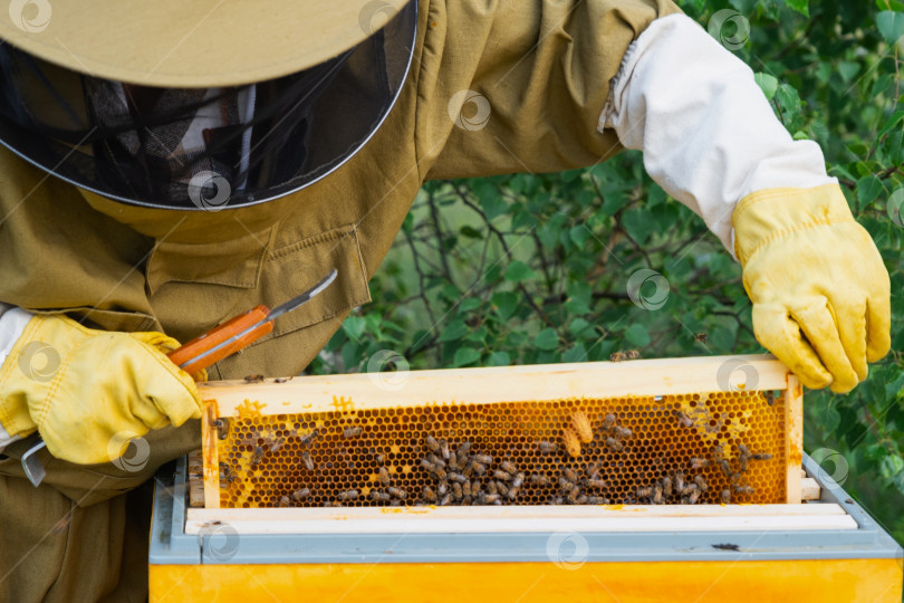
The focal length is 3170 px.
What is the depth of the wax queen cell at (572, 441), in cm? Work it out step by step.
Endpoints: (567, 428), (577, 457)
Real span ≈ 2.4 cm
Apparent span = √((577 − 567)² + (457 − 428)²) = 31 px
Depth = focal length × real span / apparent span = 3170 × 2.4 / 31 = 245.4 cm
